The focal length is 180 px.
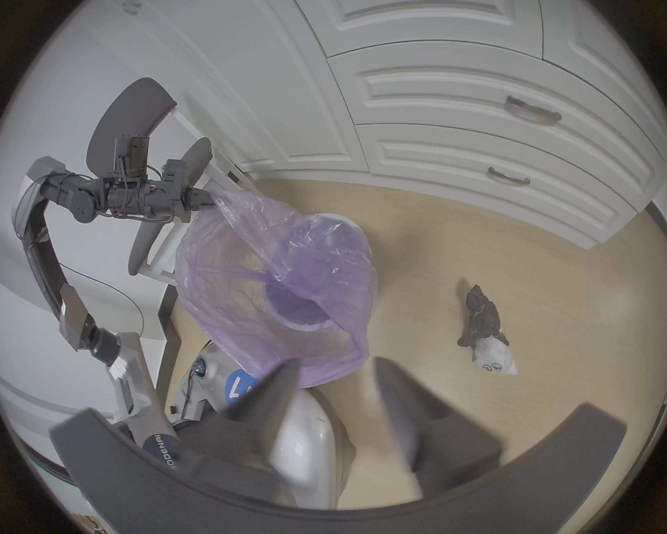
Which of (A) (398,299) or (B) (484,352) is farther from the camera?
(A) (398,299)

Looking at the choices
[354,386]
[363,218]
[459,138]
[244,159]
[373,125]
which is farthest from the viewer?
[244,159]

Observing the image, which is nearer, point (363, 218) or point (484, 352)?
point (484, 352)

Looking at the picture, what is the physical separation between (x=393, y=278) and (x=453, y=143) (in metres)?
0.381

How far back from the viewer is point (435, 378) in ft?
1.209

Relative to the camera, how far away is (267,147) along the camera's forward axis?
632mm

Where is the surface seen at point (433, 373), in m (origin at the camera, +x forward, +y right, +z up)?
(0.374, 0.252, -0.265)

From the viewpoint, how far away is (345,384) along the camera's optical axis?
44.5 centimetres

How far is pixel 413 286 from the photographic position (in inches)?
18.49

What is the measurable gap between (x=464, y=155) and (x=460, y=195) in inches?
6.18

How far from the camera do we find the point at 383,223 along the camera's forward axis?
569 mm

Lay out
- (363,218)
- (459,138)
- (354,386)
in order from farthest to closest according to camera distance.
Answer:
(363,218) → (354,386) → (459,138)

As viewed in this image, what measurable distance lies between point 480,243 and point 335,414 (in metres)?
0.635

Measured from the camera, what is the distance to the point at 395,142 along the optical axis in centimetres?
39.6

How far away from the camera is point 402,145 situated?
395mm

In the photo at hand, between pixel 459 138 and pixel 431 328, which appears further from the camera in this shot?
pixel 431 328

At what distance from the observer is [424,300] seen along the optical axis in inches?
17.55

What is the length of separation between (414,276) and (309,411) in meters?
0.411

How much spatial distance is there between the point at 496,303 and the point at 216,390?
0.691 meters

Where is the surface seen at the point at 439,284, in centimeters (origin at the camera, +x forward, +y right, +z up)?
(44.3, 28.8, -4.6)

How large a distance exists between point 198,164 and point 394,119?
0.445 m

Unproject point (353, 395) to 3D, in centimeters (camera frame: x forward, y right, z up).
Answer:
(42.4, 5.8, -34.6)

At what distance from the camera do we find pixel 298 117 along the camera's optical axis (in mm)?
436
